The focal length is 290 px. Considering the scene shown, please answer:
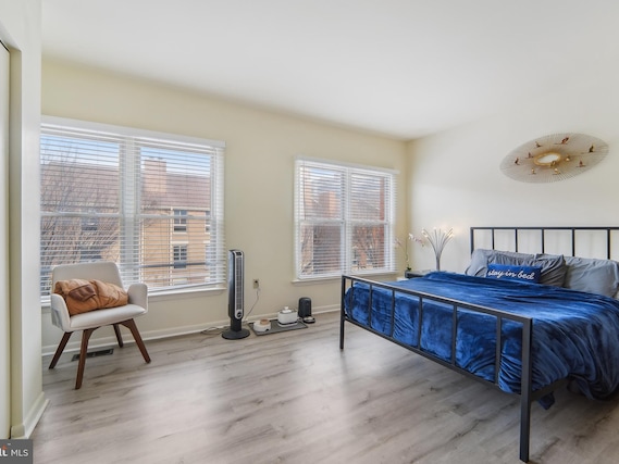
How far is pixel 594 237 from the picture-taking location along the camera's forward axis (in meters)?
2.84

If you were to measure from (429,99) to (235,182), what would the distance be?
93.0 inches

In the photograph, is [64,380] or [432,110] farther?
[432,110]

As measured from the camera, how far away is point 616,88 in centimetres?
265

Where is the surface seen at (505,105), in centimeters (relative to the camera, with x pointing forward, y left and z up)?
(333, -226, 146)

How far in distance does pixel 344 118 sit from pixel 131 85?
7.86 feet

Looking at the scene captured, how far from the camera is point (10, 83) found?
1.48 m

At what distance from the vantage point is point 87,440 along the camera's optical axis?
4.93 feet

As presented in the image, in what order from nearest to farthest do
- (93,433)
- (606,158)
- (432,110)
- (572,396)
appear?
(93,433) → (572,396) → (606,158) → (432,110)

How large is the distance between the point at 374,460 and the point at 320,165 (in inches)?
126

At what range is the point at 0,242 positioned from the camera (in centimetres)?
138

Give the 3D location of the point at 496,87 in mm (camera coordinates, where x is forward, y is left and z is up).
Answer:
(2920, -1889, 1465)

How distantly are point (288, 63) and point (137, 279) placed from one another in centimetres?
252

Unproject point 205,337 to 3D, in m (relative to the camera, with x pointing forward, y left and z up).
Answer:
(2.94, 1.08, -1.09)

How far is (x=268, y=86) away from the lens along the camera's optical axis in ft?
9.51

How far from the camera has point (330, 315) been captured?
3.74 m

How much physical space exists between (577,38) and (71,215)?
4392mm

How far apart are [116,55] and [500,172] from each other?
4.17 m

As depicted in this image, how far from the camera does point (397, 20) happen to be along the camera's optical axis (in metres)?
2.02

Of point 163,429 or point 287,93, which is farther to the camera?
point 287,93

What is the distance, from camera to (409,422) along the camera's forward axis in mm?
1682

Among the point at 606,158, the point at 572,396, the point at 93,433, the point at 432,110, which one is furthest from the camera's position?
the point at 432,110

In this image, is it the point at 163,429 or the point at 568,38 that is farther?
the point at 568,38
